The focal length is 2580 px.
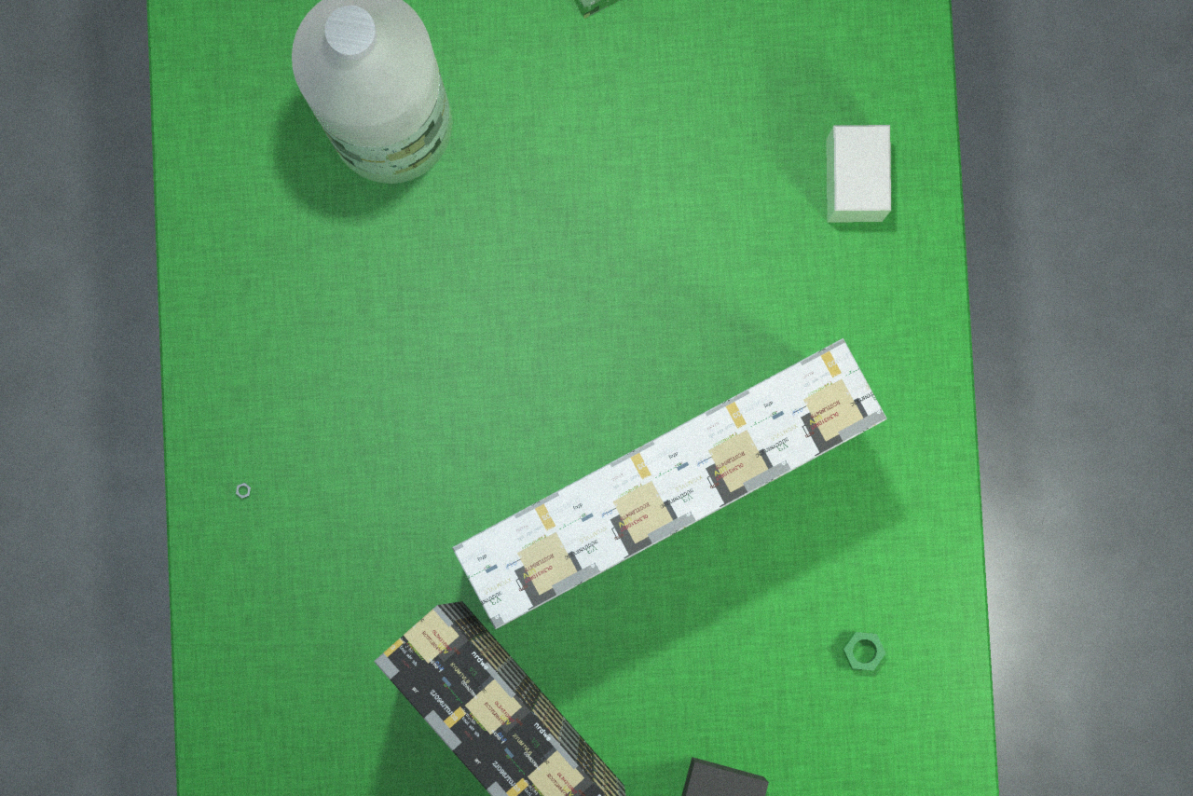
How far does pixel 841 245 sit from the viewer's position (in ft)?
6.035

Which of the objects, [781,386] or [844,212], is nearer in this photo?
[781,386]

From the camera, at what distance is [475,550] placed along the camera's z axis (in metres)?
1.625

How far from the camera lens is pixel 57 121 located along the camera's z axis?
2.709 meters

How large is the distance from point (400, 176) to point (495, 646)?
1.116 ft

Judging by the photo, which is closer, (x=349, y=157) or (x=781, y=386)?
(x=781, y=386)

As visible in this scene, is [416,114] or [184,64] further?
[184,64]

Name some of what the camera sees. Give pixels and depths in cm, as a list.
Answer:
- block (858, 173): 178.3 cm
- nut (876, 656): 180.5 cm

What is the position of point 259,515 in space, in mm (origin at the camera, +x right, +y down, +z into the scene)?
(-239, 84, 1825)

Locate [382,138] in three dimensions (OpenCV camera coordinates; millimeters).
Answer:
(-138, -167, 1660)

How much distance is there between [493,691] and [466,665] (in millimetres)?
22

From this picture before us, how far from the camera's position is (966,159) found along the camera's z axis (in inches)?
106.58

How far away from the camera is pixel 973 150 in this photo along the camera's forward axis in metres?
2.708

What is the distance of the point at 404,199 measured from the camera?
184.2cm

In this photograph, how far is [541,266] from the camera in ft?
6.031

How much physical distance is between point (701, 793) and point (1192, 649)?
41.82 inches

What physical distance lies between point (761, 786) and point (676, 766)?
3.05 inches

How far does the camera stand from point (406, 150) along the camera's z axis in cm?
172.9
